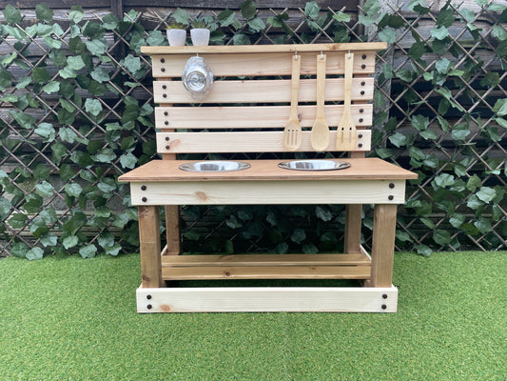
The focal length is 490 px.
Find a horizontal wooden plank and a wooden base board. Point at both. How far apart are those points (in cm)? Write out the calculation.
Horizontal wooden plank: at (266, 171), depth ≈ 131.4 cm
Wooden base board: at (267, 299), depth ≈ 134.0 cm
Gap across the image ≈ 34.9 cm
Depth gap = 134.0 − 131.4 = 2.6 cm
Distance = √(gap across the image² + depth gap²) = √(34.9² + 2.6²) = 35.0 cm
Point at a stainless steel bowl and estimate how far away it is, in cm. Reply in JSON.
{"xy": [314, 165], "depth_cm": 145.2}
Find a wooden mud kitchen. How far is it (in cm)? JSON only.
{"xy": [267, 123], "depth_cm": 156.3}
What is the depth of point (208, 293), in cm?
134.1
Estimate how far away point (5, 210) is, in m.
1.725
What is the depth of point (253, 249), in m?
1.778
